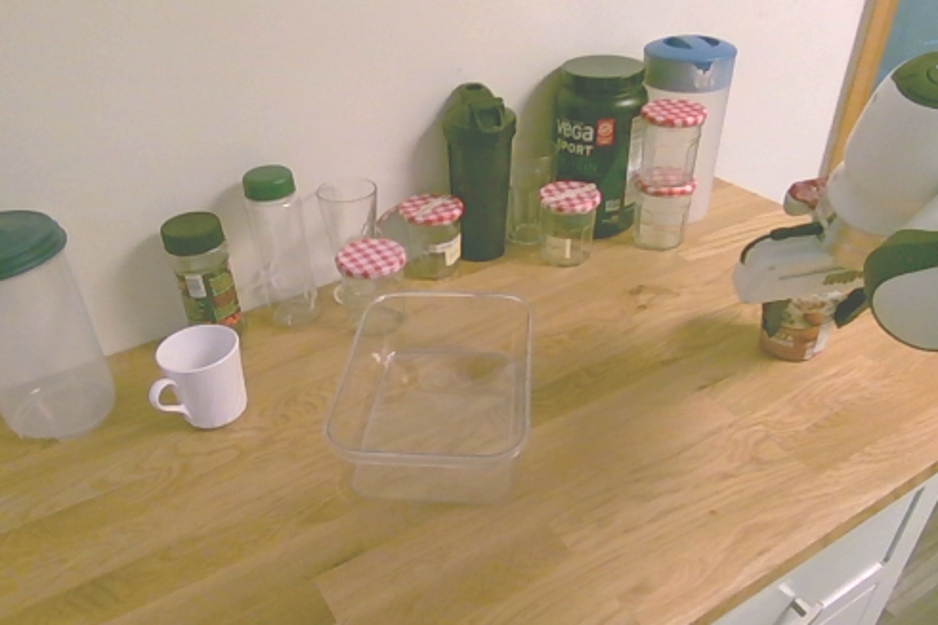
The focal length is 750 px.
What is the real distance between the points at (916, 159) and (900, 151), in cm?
1.2
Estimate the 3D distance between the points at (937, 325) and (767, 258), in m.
0.187
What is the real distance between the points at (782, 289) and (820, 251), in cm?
5.7
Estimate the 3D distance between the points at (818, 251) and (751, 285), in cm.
6.3
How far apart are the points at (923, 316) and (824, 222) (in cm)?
16.6
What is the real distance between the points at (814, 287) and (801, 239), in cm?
7.1
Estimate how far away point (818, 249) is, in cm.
66.7
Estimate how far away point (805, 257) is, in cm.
67.1
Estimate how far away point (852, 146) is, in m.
0.580
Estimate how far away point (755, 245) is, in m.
0.673
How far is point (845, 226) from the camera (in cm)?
62.5
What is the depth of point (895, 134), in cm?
53.6
